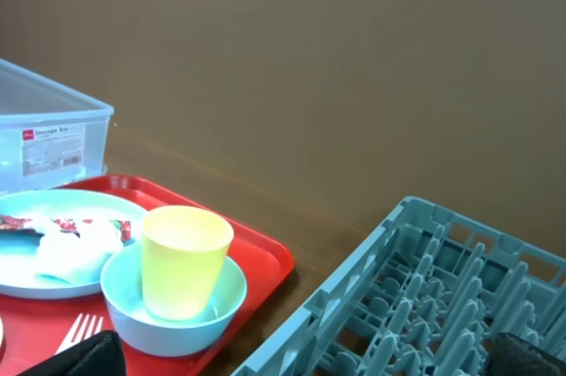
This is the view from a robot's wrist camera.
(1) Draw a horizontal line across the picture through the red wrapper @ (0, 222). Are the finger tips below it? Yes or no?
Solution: Yes.
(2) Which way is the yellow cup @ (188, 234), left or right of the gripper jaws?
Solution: Pretty sure it's left.
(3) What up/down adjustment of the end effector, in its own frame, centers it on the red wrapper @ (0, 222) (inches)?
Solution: You'd move 3.8 in down.
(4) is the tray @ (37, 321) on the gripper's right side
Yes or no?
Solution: No
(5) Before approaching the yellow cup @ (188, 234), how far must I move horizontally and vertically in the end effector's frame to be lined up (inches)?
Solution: You'd move 4.2 in left and 3.5 in down.
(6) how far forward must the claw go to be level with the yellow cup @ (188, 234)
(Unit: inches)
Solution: Roughly 9.0 in ahead of the tips.
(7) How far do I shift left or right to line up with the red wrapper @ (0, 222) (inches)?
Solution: I'd say 12.1 in left.
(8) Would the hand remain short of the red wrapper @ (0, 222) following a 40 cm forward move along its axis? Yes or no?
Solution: No
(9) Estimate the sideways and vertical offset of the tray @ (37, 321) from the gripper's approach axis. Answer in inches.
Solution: Shift 8.5 in left and 5.3 in down.
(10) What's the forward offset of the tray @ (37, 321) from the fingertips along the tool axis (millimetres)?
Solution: Looks like 163 mm.
